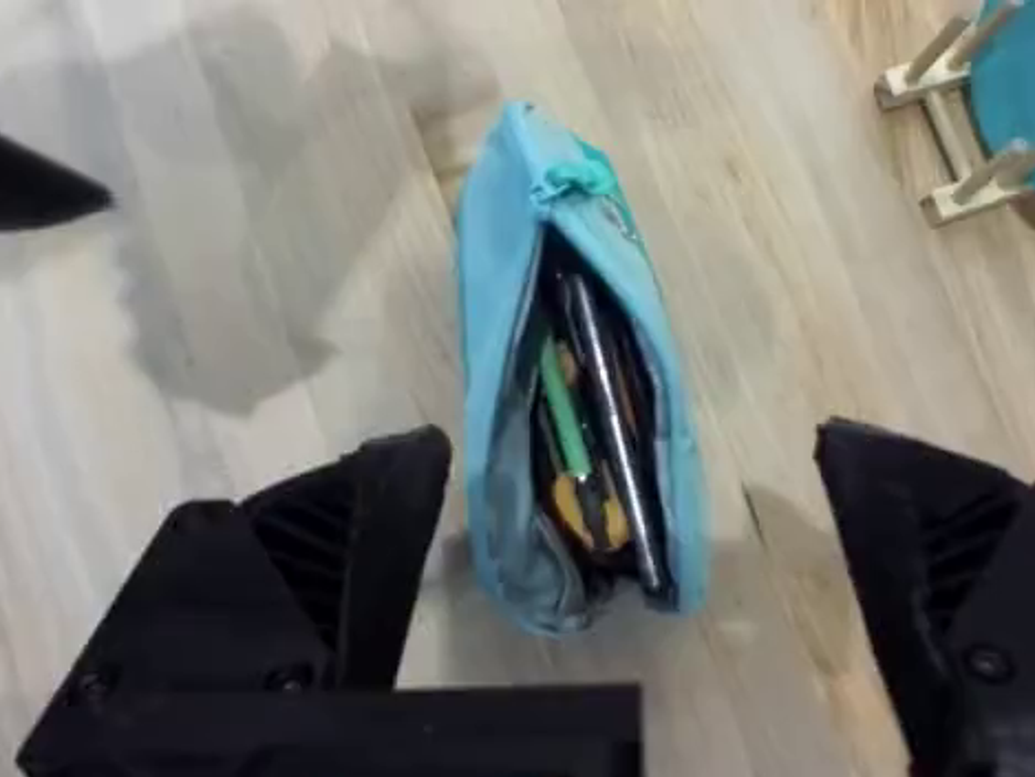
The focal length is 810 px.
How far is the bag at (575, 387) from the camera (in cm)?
34.8
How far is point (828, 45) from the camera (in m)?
0.432
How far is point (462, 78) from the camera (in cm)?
41.4
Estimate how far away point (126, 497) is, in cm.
37.3
